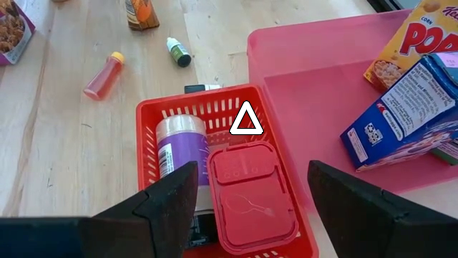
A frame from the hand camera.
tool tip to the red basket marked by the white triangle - 13.5 cm
